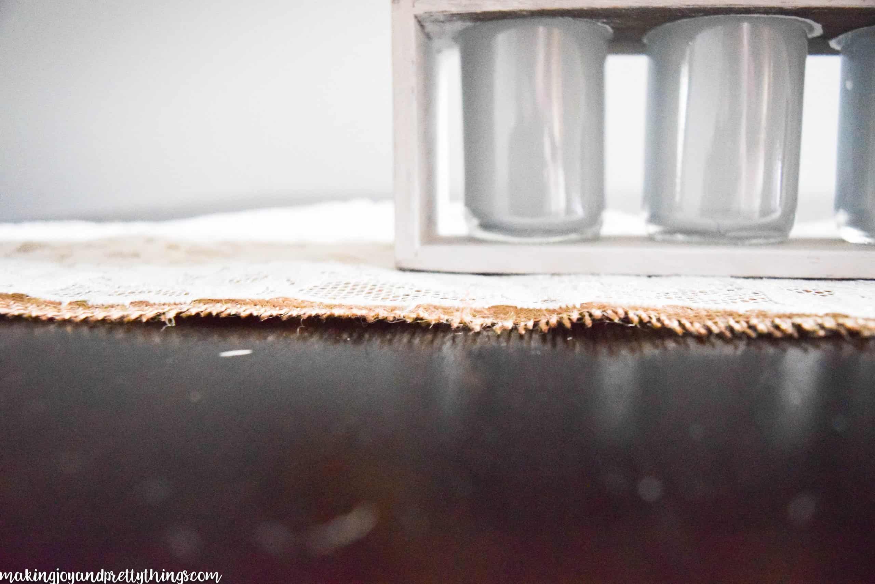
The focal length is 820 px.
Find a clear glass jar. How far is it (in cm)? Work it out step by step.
Pixel: (724, 127)
Edges: (711, 241), (738, 15)
Size in the image = √((738 - 711)² + (241 - 15)²) = 228 px
True size ≈ 8.3 cm
Distance from the camera = focal length · true size / size in the image = 820 · 8.3 / 228 = 29.9 cm
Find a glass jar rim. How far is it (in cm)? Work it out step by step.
Pixel: (804, 22)
Edges: (645, 34), (818, 24)
Size in the image = √((818 - 645)² + (34 - 24)²) = 173 px
True size ≈ 6.6 cm
Distance from the camera = focal length · true size / size in the image = 820 · 6.6 / 173 = 31.3 cm
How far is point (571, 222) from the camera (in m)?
0.315
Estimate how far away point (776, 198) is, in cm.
29.9
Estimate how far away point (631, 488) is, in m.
0.160
